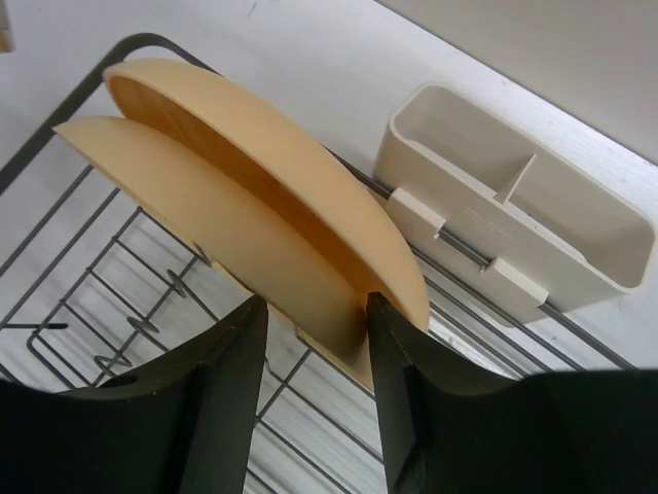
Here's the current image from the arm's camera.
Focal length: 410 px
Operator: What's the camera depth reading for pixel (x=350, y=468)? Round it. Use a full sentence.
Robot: The camera is separated from pixel (x=350, y=468) by 11 inches.
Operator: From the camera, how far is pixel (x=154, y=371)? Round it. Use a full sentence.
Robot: The range from the camera to pixel (x=154, y=371) is 3 inches.
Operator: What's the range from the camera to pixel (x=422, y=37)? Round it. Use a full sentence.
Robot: The depth at pixel (x=422, y=37) is 13 inches.
